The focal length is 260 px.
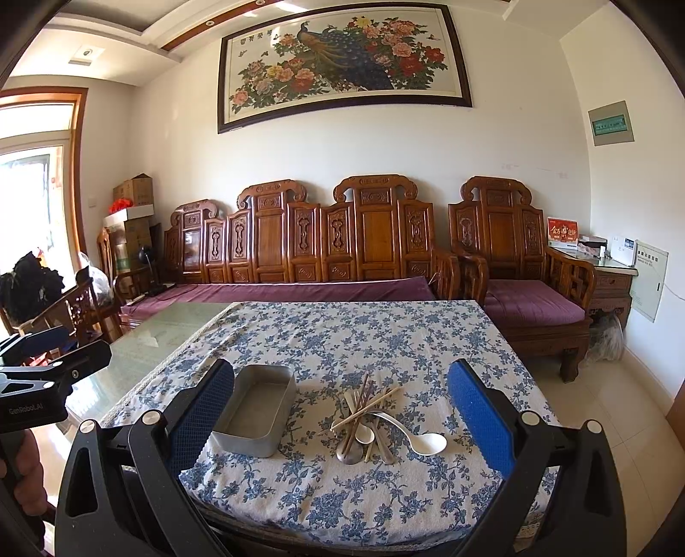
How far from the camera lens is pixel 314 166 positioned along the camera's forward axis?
161.1 centimetres

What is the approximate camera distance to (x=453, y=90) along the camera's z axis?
1254 mm

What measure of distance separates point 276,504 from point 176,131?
100.06 inches

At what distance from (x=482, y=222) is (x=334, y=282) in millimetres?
1022

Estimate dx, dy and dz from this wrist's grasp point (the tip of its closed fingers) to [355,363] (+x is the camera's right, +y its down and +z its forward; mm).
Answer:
(35, 145, 505)

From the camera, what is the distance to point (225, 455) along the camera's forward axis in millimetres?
368

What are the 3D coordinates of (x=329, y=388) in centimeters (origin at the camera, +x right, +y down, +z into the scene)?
(-2.4, 21.7, 54.9)

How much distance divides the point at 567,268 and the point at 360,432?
1474 mm

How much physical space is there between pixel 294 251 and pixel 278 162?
0.643 m

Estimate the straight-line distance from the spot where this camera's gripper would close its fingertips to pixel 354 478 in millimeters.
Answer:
324

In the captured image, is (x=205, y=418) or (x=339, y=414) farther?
(x=339, y=414)

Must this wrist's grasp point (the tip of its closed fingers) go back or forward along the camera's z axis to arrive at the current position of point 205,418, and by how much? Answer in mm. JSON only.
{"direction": "back", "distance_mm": 46}

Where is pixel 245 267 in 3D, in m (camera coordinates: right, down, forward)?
(-0.674, -0.155, 1.769)

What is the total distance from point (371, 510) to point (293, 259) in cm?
155.4

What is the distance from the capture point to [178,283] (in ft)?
6.191

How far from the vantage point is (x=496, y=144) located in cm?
133.0

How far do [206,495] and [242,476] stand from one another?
0.075 metres

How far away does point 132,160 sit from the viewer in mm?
1786

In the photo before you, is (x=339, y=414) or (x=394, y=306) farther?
(x=394, y=306)

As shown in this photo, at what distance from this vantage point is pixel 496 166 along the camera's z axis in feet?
4.529

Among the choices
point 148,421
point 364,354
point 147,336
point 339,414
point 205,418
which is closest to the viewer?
point 148,421

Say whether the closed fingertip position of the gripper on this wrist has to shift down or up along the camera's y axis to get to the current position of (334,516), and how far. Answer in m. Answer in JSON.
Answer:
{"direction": "down", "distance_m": 0.278}

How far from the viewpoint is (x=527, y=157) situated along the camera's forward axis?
1.302m

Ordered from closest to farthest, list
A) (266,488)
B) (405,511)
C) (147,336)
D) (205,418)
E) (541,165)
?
(205,418), (405,511), (266,488), (147,336), (541,165)

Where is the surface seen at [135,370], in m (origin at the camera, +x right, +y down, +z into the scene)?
(-0.622, 0.245, 0.590)

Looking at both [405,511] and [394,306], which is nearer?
[405,511]

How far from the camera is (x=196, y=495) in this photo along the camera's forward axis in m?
0.278
